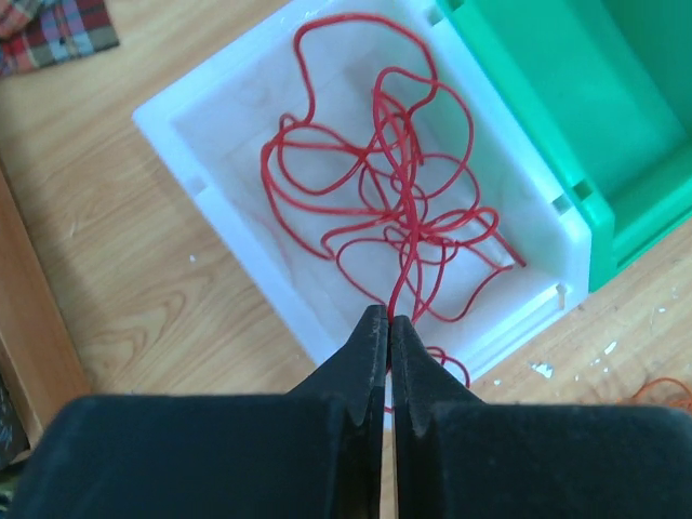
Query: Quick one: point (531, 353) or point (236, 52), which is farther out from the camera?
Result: Farther: point (531, 353)
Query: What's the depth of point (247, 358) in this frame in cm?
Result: That's 26.4 cm.
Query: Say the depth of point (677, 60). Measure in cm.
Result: Approximately 22.1 cm.
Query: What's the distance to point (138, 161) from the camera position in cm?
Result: Roughly 26.0 cm.
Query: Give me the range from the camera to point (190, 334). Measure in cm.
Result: Somewhere near 26.4 cm.
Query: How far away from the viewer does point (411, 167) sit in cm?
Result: Maybe 24.1 cm.
